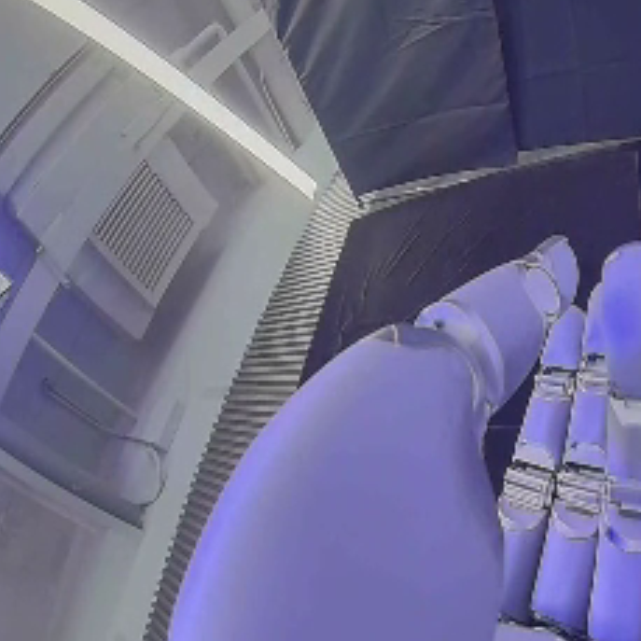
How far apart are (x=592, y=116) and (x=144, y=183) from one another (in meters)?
2.003

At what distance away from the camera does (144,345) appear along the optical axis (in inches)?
80.81

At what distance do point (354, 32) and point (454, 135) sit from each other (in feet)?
1.471

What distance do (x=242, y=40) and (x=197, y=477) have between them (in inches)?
68.34

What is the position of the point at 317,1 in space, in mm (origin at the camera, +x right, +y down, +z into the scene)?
(-68, -828, 1135)

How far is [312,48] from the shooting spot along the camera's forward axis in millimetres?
1246

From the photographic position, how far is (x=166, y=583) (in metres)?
1.412

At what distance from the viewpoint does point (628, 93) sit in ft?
2.883

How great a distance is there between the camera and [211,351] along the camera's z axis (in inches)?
79.36

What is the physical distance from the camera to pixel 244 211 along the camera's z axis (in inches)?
97.09

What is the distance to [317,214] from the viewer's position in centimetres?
204.9

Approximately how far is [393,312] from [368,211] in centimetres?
55.8

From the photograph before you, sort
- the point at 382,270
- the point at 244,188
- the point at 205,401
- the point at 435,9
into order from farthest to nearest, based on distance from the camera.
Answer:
the point at 244,188, the point at 205,401, the point at 382,270, the point at 435,9

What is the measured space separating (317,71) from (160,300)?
4.498 ft

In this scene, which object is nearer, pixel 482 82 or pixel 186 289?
pixel 482 82

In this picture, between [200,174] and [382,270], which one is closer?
[382,270]

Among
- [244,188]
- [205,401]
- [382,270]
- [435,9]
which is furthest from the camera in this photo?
[244,188]

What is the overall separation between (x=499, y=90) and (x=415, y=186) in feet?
1.544

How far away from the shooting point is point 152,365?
2.026 metres

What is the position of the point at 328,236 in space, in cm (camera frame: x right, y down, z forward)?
(3.2, -32.0, 183.9)

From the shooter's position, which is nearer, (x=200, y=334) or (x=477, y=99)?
(x=477, y=99)

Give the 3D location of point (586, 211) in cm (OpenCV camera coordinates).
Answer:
(73.3, -28.6, 89.4)

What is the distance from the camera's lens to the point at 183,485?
1680 mm
